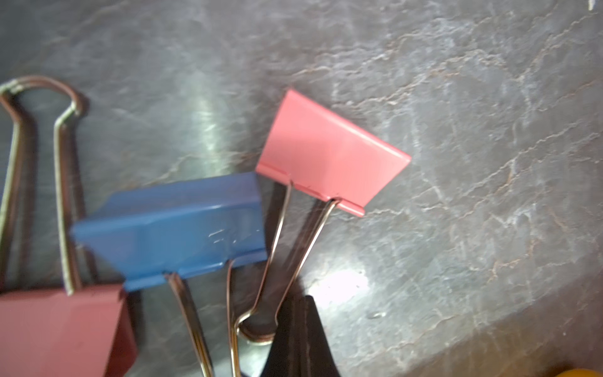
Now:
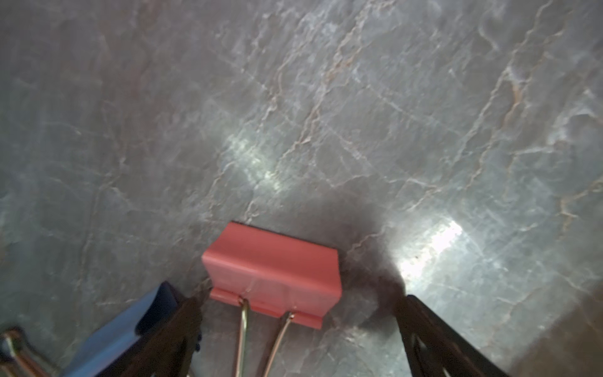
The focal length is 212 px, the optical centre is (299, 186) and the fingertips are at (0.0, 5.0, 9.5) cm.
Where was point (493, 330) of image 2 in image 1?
[421, 332]
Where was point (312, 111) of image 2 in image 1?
[408, 85]
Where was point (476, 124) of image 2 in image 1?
[484, 180]
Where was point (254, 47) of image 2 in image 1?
[400, 2]
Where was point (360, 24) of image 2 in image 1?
[466, 58]
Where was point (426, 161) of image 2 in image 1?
[450, 182]
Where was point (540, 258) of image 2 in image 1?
[470, 293]
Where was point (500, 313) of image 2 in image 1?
[431, 321]
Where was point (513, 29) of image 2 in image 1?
[525, 139]
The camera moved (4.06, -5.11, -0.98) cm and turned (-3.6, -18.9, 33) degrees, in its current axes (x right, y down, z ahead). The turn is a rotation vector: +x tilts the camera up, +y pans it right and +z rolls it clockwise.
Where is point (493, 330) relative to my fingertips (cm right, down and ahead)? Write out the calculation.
In image 1: (421, 332)
Lens distortion: small
With the camera's turn undone = (421, 332) rotated by (3.6, 18.9, -33) degrees = (620, 222)
Parallax in x = 620 - 493 = 127 px
Pixels from centre = 620 - 299 = 321 px
Depth = (focal length * move right - pixels from centre * move ahead) / parallax = (212 * 4.06 - 321 * (-0.98)) / 127 = (860.72 - (-314.58)) / 127 = 1175.3 / 127 = 9.3 cm
Right of the camera ~ 8.6 cm
Down from the camera ~ 5.9 cm
Offset = (right, down, depth) - fingertips = (8.6, 5.9, 9.3) - (0.0, 5.0, 9.5) = (8.6, 0.9, -0.2) cm
Between the fingers? no
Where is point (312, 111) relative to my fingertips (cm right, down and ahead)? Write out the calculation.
In image 1: (408, 85)
Lens distortion: small
With the camera's turn undone = (408, 85) rotated by (3.6, 18.9, -33) degrees = (415, -32)
Parallax in y = -32 - 111 = -143 px
Pixels from centre = -32 - 186 = -218 px
Depth = (focal length * move down - pixels from centre * move ahead) / parallax = (212 * (-5.11) - (-218) * (-0.98)) / (-143) = (-1083.32 - 213.64) / (-143) = -1296.96 / (-143) = 9.1 cm
Right of the camera ~ 0.5 cm
Down from the camera ~ -3.0 cm
Offset = (right, down, depth) - fingertips = (0.5, -3.0, 9.1) - (0.0, 5.0, 9.5) = (0.5, -8.0, -0.4) cm
Between the fingers? no
